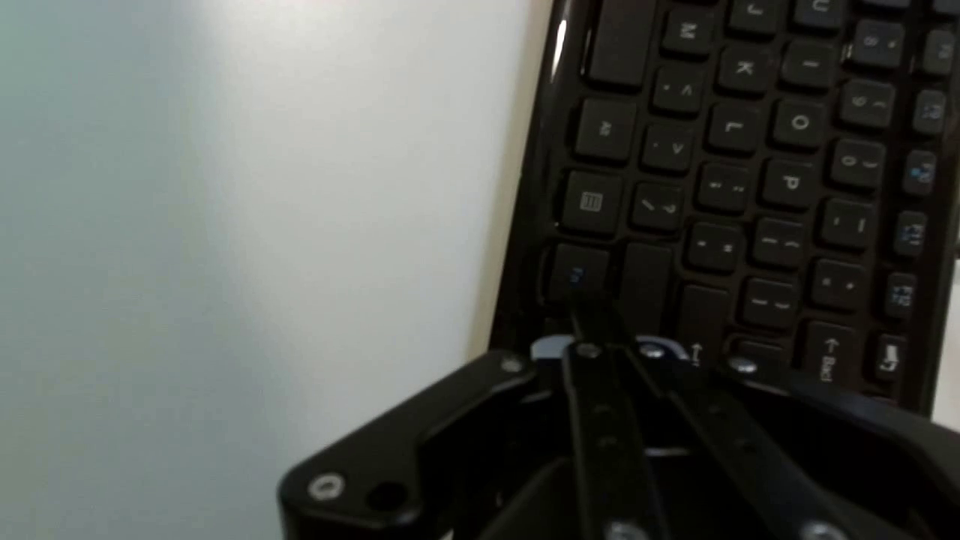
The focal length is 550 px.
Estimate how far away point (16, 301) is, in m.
0.19
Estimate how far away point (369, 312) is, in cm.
18.8
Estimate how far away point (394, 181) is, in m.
0.19
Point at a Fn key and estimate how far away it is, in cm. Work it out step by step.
Pixel: (576, 271)
Edge pixels: (550, 271), (605, 280)
Size in pixels = sqrt((605 - 550)^2 + (280 - 271)^2) = 56 px
True size ≈ 1.7 cm
Distance from the camera = focal length * true size / size in pixels = 550 * 1.7 / 56 = 16.7 cm
